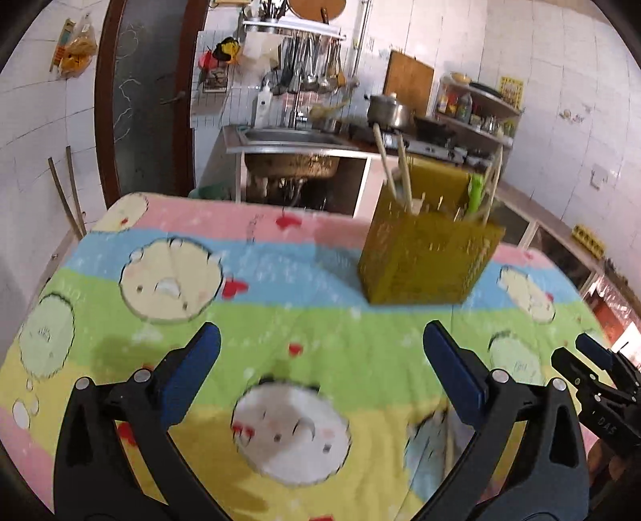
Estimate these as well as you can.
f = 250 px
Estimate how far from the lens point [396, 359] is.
9.0 in
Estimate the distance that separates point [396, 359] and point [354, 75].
62.6 in
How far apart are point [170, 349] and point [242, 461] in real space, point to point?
4.7 in
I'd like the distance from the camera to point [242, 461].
5.1 in
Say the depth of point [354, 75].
48.7 in
